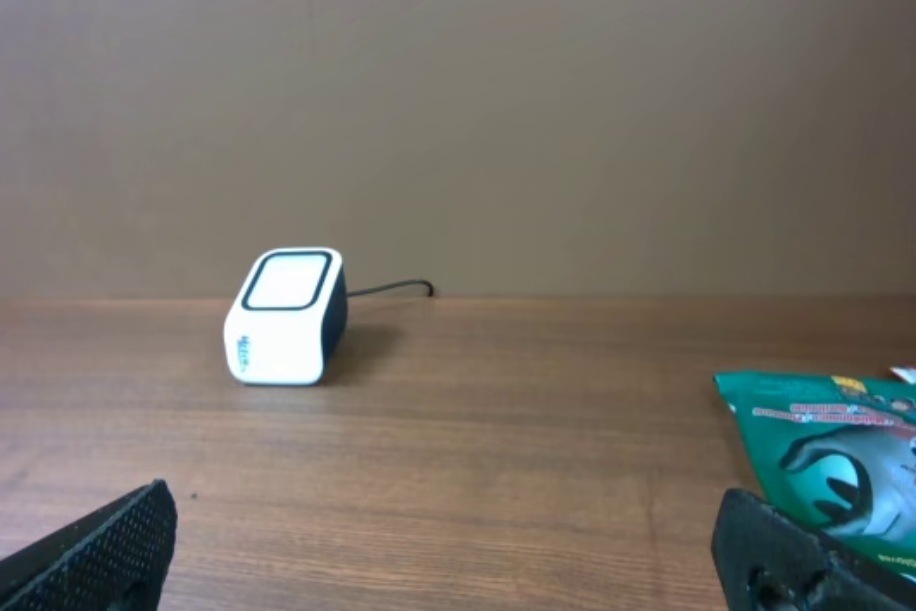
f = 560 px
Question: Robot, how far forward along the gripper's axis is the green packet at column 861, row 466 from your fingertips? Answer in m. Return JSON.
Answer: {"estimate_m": 0.192}

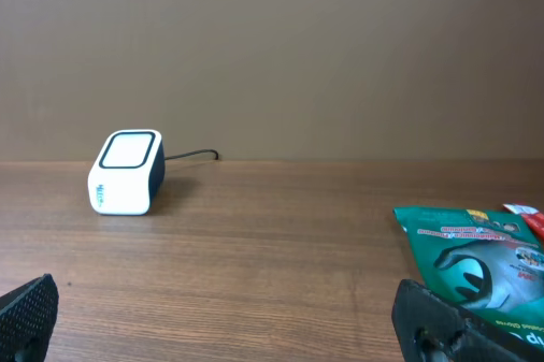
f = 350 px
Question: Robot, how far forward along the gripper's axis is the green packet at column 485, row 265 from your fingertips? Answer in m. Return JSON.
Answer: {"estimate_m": 0.192}

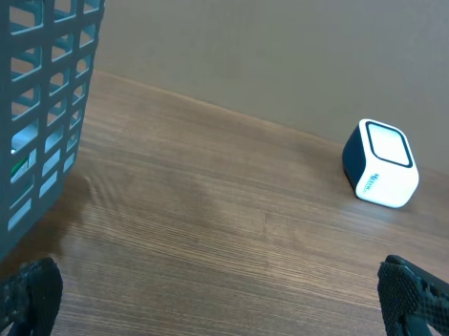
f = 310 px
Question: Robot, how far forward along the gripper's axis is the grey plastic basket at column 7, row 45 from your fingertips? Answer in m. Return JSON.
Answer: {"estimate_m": 0.078}

